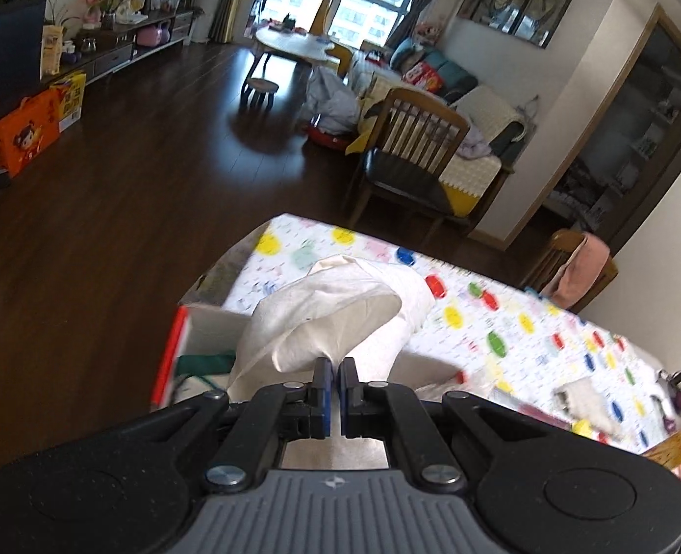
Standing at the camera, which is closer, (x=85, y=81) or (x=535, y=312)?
(x=535, y=312)

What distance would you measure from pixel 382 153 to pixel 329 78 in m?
0.860

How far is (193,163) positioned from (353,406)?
78.29 inches

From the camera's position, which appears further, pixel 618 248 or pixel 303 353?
pixel 618 248

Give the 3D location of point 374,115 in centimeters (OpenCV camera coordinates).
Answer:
(21.0, -98.9, 210.4)

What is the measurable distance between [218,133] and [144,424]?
2.349m

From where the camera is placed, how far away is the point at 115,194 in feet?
4.708

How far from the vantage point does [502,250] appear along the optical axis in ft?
7.795

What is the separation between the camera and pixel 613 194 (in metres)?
2.574

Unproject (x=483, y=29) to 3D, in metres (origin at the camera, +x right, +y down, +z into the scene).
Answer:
(1.317, -2.254, 2.618)

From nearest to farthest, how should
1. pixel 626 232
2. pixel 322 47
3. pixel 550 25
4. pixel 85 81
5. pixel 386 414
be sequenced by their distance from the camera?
pixel 386 414 → pixel 85 81 → pixel 550 25 → pixel 626 232 → pixel 322 47

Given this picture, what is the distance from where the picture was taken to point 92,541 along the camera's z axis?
0.034 m

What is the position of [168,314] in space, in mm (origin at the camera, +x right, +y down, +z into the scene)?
(-581, 128, 1150)

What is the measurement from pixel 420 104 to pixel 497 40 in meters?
1.642

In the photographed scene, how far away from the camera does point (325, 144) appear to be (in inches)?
93.66

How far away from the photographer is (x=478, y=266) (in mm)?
2102

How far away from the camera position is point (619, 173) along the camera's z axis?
2.520 meters

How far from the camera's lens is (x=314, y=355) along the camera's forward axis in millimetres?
136

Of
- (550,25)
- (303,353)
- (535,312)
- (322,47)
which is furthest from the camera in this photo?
(322,47)

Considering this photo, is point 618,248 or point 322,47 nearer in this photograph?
point 618,248

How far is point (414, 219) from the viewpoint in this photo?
80.43 inches

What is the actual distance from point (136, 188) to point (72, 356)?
2.991ft

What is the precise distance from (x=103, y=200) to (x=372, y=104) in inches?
68.35
